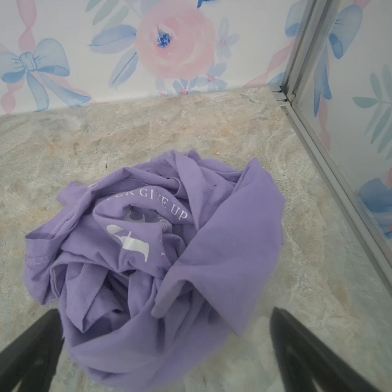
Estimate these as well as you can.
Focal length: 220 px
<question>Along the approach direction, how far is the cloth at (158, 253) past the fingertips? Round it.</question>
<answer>9 centimetres.</answer>
